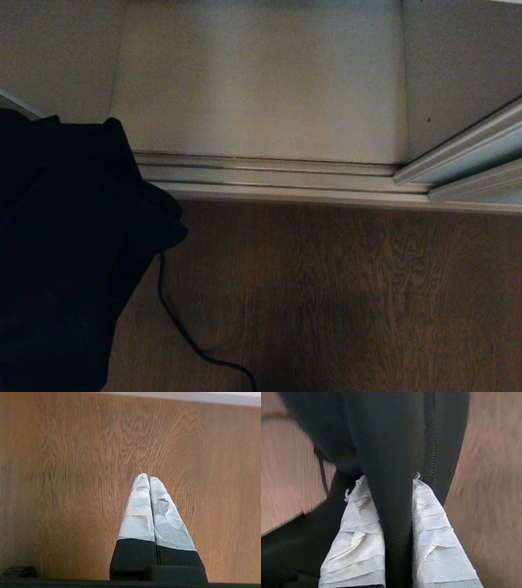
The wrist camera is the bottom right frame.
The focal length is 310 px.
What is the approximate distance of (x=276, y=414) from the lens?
631 mm

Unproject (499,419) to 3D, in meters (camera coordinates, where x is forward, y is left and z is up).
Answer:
(0.766, -0.257, 0.169)

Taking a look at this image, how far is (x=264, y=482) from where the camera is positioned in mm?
645

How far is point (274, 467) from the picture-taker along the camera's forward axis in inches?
25.44

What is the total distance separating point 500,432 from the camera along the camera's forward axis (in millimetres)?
773

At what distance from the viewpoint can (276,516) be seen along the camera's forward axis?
2.172 feet

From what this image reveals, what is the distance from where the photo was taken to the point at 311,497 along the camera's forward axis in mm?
676

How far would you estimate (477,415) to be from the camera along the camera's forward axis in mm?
749

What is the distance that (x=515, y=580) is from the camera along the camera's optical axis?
85.4 cm

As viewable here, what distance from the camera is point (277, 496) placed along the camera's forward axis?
0.66 metres
